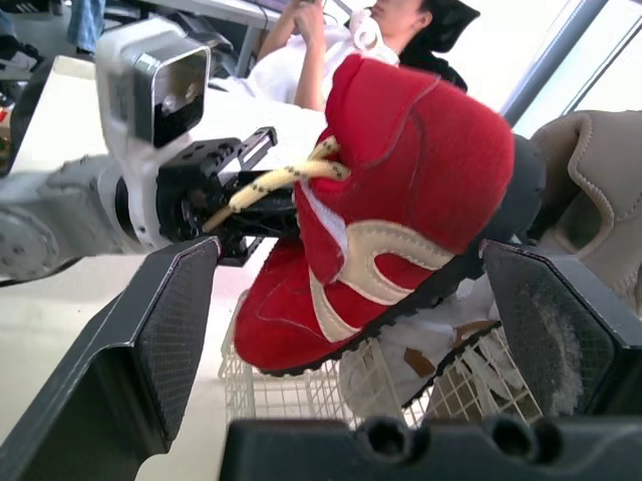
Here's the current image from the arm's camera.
The spot at (542, 56) or the red shoe at (391, 221), farther from camera? spot at (542, 56)
Depth reading at the spot at (190, 133), in centimetres? Number only. 20.5
Is the spot at (423, 263) less than 5 cm away from where the picture was taken? no
Tell me the distance from the viewpoint to the spot at (184, 131). (in centimetres) Number only. 19.8
Find the depth of the spot at (252, 306). (in centimetres) Number only. 17.9
What's the z-distance of the spot at (83, 158) from the camera, in centimetres? Number only. 22.3
how far apart the spot at (190, 133) and the red shoe at (391, 221)
(in centimetres) Number only. 13.7
